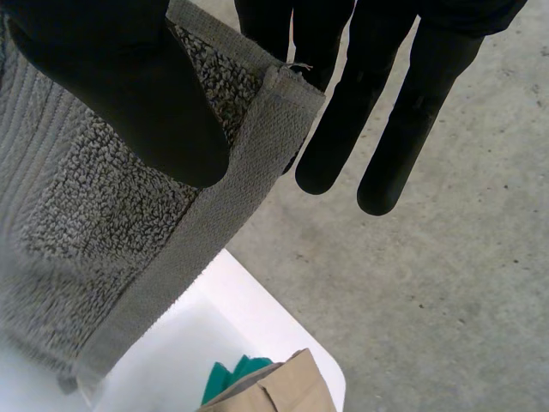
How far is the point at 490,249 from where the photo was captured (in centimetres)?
59.9

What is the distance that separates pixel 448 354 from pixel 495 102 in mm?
469

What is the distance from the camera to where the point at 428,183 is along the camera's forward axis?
2.019 feet

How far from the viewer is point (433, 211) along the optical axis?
619 millimetres

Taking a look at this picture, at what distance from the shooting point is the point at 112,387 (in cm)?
35.0

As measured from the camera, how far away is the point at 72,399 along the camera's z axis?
31.7 cm

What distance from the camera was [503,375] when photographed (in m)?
0.62

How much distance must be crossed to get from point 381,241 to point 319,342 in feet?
0.84

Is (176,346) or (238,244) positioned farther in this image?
(238,244)

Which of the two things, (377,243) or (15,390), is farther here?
(377,243)

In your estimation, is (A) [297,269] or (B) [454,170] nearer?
(B) [454,170]

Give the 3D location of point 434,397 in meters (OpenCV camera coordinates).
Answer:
(0.321, 0.384, 0.659)

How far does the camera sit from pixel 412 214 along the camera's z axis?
630 mm

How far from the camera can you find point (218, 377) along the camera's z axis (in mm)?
444

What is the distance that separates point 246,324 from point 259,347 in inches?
1.81

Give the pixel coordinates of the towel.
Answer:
(103, 241)

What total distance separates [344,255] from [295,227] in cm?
11.2

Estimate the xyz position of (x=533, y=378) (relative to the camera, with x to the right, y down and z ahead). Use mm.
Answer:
(471, 317, 604)
